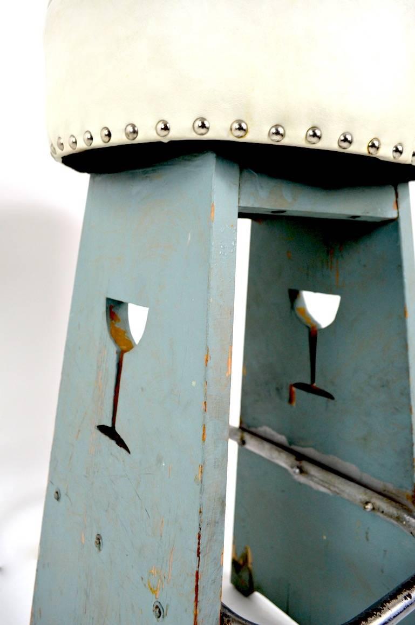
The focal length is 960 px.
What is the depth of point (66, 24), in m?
0.77
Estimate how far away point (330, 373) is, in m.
0.98
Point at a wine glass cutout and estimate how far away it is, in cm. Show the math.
Location: (124, 343)
Opposite edges: (118, 445), (127, 303)
Size in pixels = √((127 − 118)² + (445 − 303)²) = 142 px
Physical size ≈ 13.0 cm
Depth = focal length × physical size / size in pixels = 960 × 13.0 / 142 = 87.9 cm
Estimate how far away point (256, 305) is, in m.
1.08
